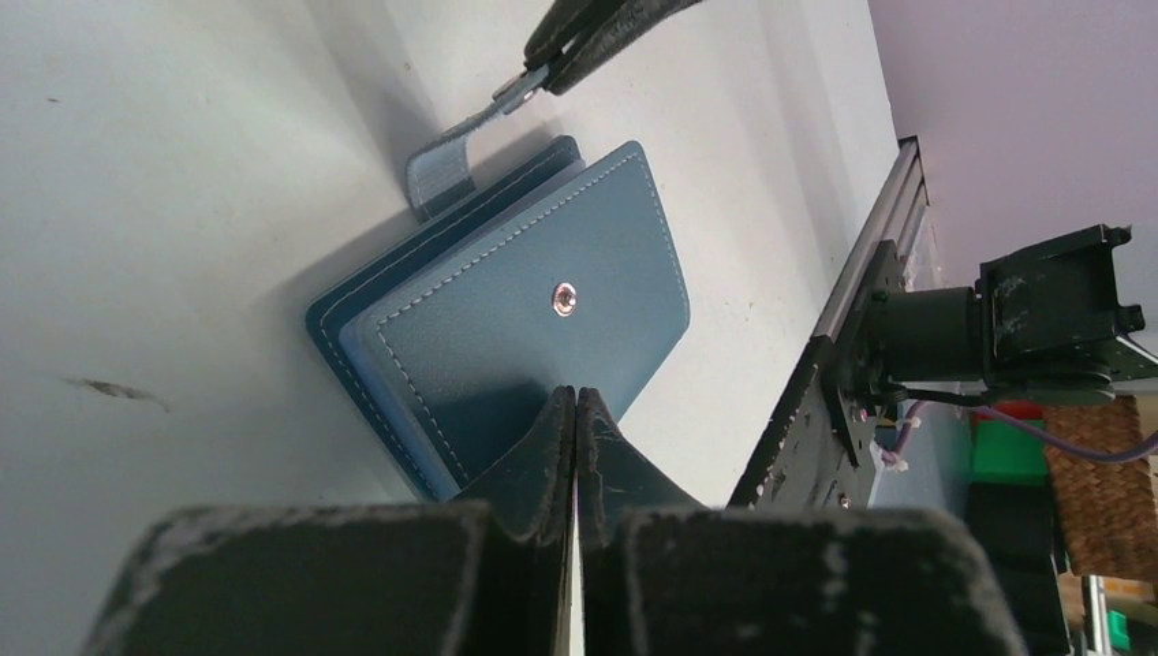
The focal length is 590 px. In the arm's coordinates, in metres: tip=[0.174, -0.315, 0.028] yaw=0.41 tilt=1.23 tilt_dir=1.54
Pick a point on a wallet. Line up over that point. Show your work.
Wallet: at (525, 301)
Where the gripper would land: (513, 401)
Error right in the picture: about -0.017 m (as if seen from straight overhead; perspective puts the point's pixel right of the landing spot)
Error up in the picture: about 0.024 m
Picture right, in the arm's axes = (cos(yaw), sin(yaw)) = (cos(0.41), sin(0.41)) = (0.917, 0.399)
Picture up, in the arm's axes = (-sin(yaw), cos(yaw)) = (-0.399, 0.917)
Move = error right * picture right + error up * picture up = -0.017 * (0.917, 0.399) + 0.024 * (-0.399, 0.917) = (-0.025, 0.015) m
Target = tip + move = (0.174, -0.315) + (-0.025, 0.015) = (0.149, -0.300) m
Distance to move = sqrt((-0.025)^2 + 0.015^2) = 0.029 m
Lined up before the move (within 0.02 m)? 0.029 >= 0.02, so no
